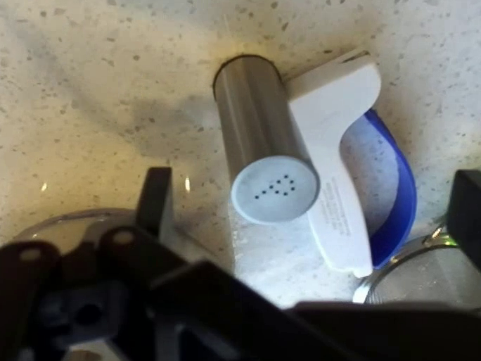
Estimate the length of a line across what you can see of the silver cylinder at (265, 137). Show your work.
Actual span ≈ 3.0 cm
Endpoints: (224, 144), (298, 132)
Span in the image = sqrt((298 - 224)^2 + (144 - 132)^2) = 75 px
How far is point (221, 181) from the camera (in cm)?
28.8
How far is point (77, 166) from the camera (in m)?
0.274
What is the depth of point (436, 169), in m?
0.296
